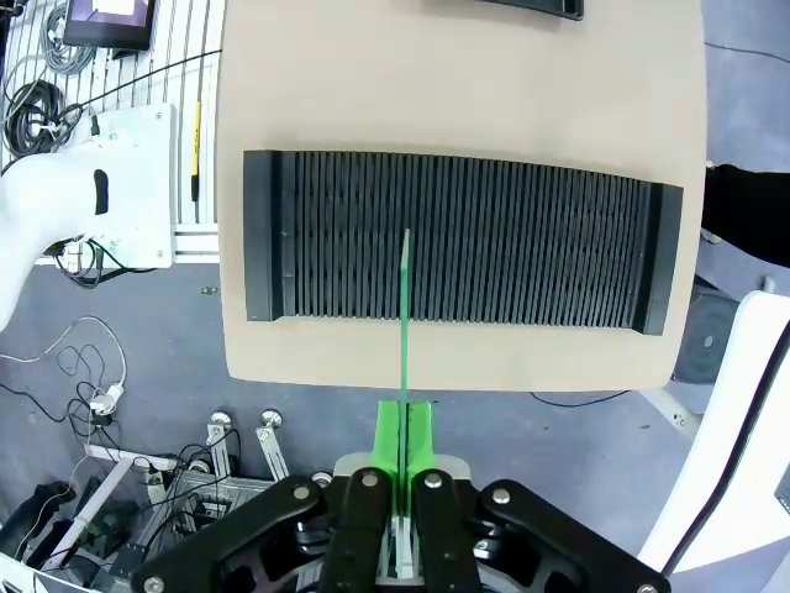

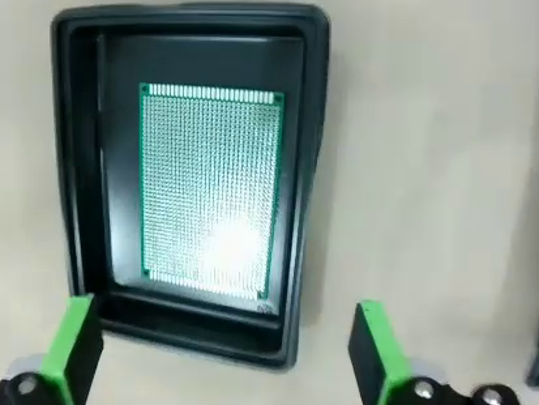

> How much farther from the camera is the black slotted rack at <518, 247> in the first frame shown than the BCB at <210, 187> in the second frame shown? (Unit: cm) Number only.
20.6
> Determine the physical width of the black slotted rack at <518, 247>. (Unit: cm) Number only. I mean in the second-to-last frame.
17.8
